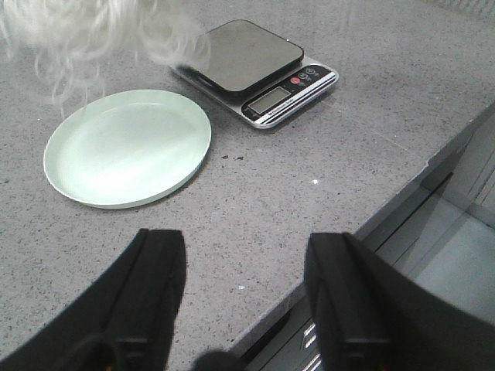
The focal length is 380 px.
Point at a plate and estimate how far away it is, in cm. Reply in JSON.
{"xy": [133, 146], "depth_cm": 44.3}
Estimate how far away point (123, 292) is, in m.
0.08
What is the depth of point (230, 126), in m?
0.46
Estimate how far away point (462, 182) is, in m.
1.35
